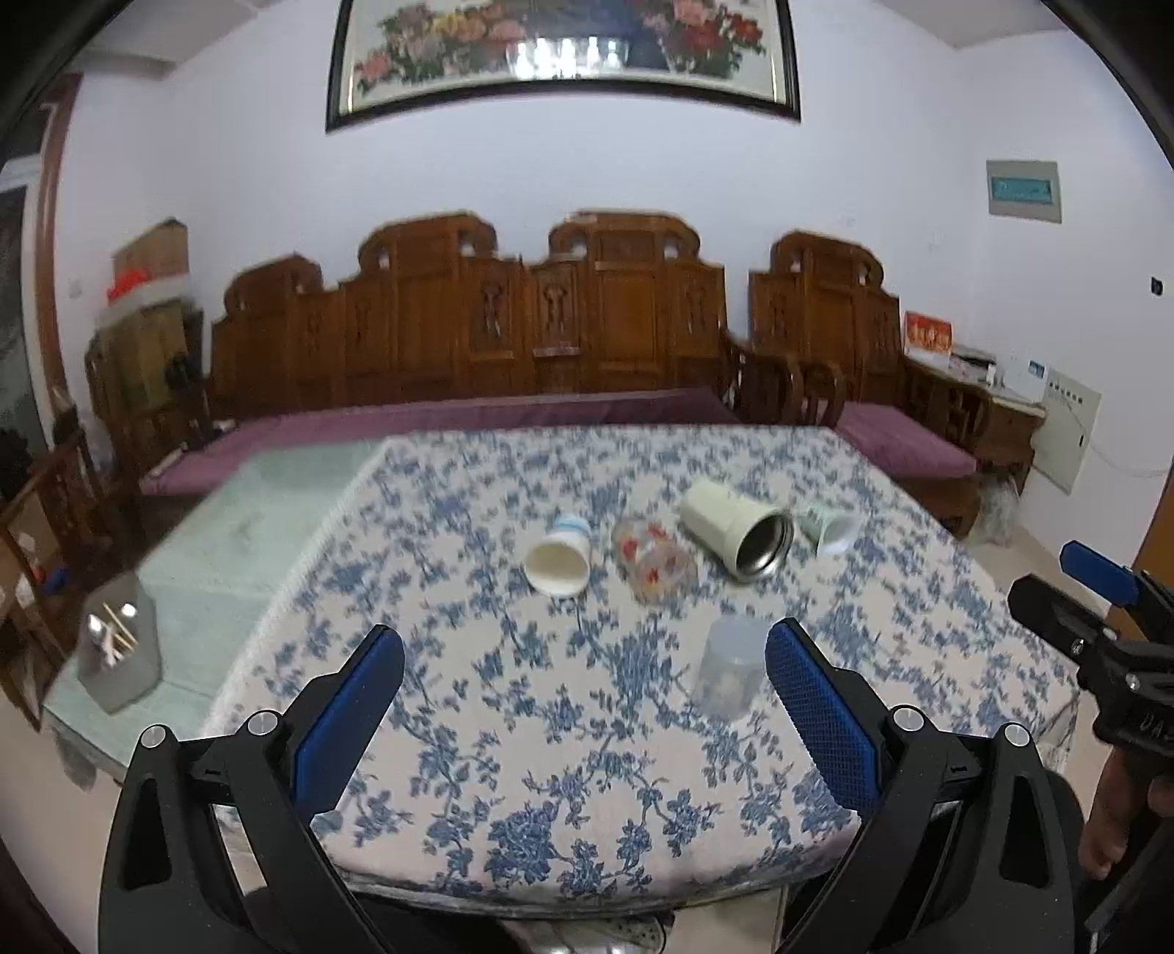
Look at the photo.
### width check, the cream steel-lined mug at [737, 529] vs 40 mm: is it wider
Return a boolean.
true

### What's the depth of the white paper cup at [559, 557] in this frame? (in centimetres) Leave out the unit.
47.4

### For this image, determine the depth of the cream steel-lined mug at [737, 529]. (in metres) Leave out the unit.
0.468

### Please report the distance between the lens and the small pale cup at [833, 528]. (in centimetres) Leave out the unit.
52.6

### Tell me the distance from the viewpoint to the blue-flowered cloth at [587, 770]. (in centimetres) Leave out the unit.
30.6

